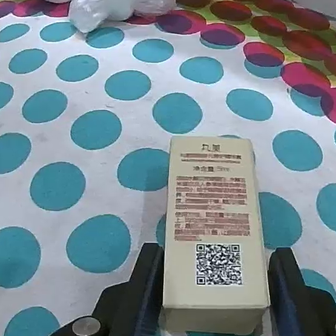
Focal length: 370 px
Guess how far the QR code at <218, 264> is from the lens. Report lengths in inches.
The camera is 4 in from the QR code at <218, 264>.
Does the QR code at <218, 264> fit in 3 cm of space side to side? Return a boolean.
true
